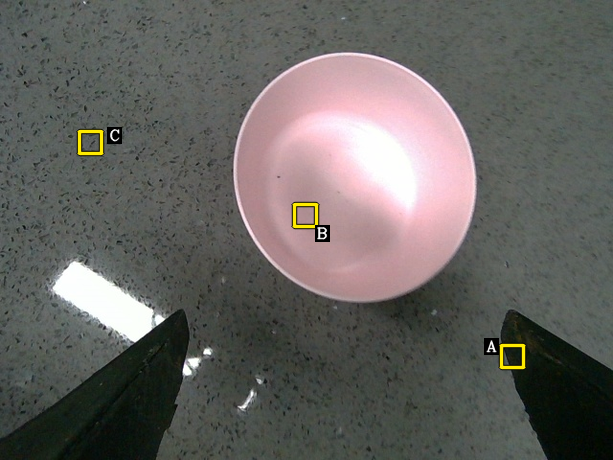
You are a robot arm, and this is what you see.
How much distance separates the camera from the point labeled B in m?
The point labeled B lies at roughly 0.220 metres from the camera.

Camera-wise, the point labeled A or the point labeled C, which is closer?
Checking the point labeled A against the point labeled C, the one with less depth is the point labeled A.

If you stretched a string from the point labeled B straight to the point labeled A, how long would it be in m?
Measured in 3D, the distance from the point labeled B to the point labeled A is 0.142 metres.

